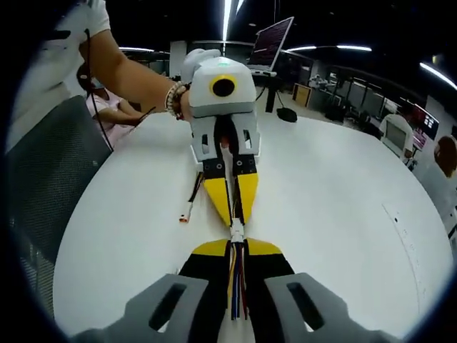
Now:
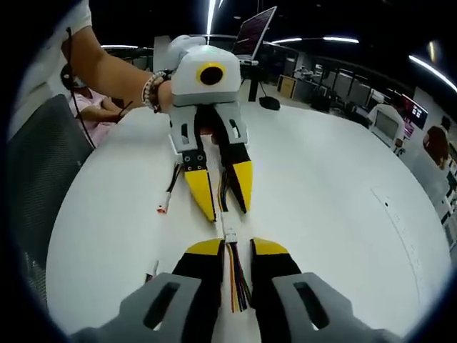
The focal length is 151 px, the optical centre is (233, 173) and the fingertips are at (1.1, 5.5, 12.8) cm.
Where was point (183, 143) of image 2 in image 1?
[203, 153]
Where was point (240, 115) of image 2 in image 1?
[256, 125]
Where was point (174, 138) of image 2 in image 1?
[195, 148]
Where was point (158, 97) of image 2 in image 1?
[180, 105]
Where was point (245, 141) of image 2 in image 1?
[255, 152]
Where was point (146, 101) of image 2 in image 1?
[169, 108]
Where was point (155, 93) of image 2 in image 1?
[178, 101]
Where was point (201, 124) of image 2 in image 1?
[221, 134]
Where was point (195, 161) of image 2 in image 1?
[214, 169]
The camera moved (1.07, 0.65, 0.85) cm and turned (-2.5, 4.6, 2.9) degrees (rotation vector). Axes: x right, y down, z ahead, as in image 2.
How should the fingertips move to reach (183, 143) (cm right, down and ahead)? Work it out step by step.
Same point in image 1: (203, 153)
Lens distortion: too large to triangulate
Estimated depth ≈ 14.2 cm
Right of the camera ≈ -5.0 cm
Down from the camera ≈ -2.9 cm
Offset = (right, down, depth) − fingertips = (-5.0, -2.9, 14.2) − (1.1, 5.5, 12.8) = (-6.1, -8.4, 1.4) cm
Is that point where the fingertips would close? no
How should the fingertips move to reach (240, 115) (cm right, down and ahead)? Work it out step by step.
Same point in image 1: (256, 125)
Lens distortion: small
Without the rotation = (256, 125) rotated by (2.5, -4.6, -2.9) degrees = (241, 117)
Disparity in y = 117 − 115 = 2 px, too small to triangulate
Estimated depth ≈ 16.7 cm
Right of the camera ≈ 0.8 cm
Down from the camera ≈ -6.8 cm
Offset = (right, down, depth) − fingertips = (0.8, -6.8, 16.7) − (1.1, 5.5, 12.8) = (-0.3, -12.3, 3.9) cm
Is that point where the fingertips would close? no
